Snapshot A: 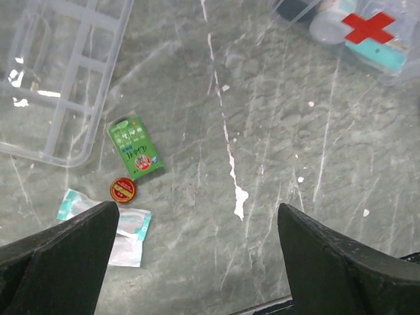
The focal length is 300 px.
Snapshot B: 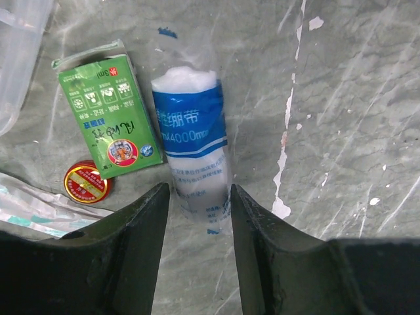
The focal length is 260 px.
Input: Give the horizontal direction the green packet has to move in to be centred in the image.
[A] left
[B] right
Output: B
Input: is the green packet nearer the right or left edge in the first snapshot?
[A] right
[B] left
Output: B
